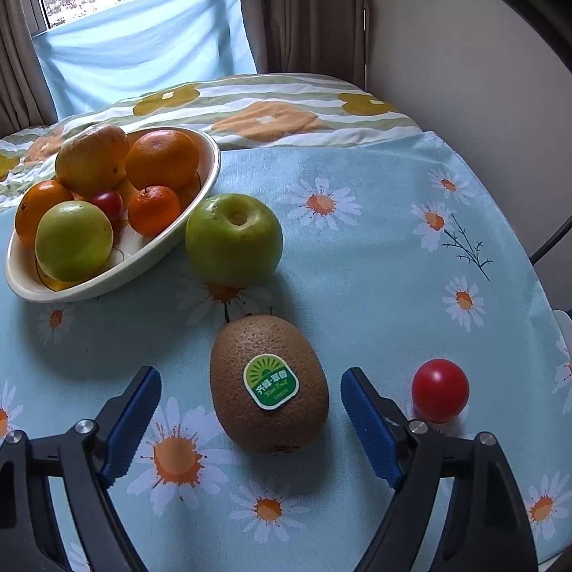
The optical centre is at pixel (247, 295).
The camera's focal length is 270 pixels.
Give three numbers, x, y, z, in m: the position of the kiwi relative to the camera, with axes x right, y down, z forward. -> [0.017, 0.044, 0.092]
